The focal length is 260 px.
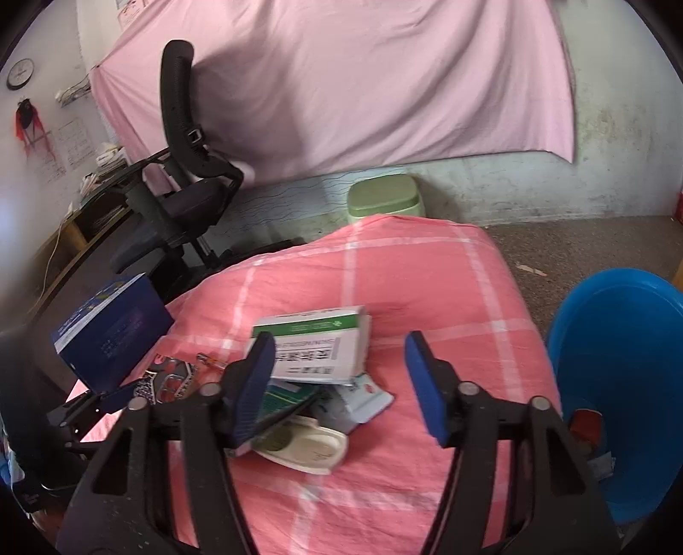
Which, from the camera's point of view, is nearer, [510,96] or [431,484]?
[431,484]

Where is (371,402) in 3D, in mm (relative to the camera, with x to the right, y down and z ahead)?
(19, 71, 129)

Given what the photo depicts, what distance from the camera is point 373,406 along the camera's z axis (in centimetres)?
12.8

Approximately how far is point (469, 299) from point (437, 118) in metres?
0.77

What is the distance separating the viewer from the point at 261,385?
0.09 meters

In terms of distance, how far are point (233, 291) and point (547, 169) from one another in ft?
3.69

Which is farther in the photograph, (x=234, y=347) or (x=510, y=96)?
(x=510, y=96)

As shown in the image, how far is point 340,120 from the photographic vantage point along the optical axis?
0.77 meters

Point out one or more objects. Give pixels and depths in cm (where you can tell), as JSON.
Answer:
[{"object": "blue bin", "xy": [619, 384]}, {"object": "torn carton", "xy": [316, 346], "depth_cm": 14.3}]

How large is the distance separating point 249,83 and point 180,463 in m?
1.00

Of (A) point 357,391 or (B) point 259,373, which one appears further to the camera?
(A) point 357,391

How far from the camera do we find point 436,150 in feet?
2.54

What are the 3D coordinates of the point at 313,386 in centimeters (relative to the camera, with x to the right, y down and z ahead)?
(-1.4, 6.5, 13.9)

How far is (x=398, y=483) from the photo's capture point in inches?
3.48

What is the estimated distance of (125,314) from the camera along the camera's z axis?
0.21 metres

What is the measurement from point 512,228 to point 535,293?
35.9 centimetres

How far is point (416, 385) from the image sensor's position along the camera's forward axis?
9.3 centimetres

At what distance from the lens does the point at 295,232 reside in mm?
1168
